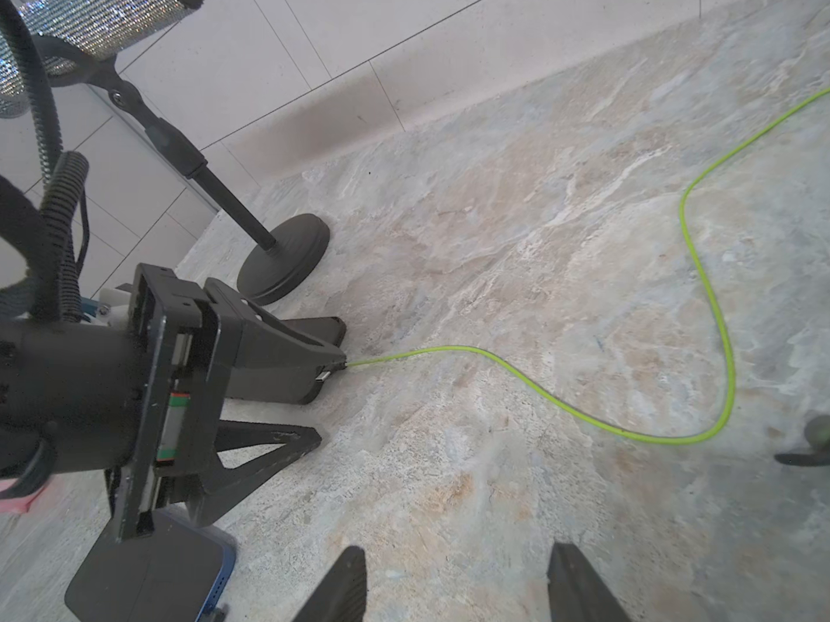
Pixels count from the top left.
**Question:** Would the black round-based stand seen at (277, 268) remain out ahead of the end effector after it moves 44 centimetres forward?
**Answer:** No

**Question:** Sideways, where's the glittery silver microphone seen at (110, 5) compared to the fingertips, in cm? Leave out the unit. Positive means right.
**Answer:** -21.6

**Question:** Lateral shift needed to align the end effector with the black round-based stand seen at (277, 268), in cm? Leave out the unit. Use signs: + is right.
**Answer:** -18.6

**Question:** depth of the glittery silver microphone seen at (110, 5)
In cm, please. Leave out the unit.
**Answer:** 24.3

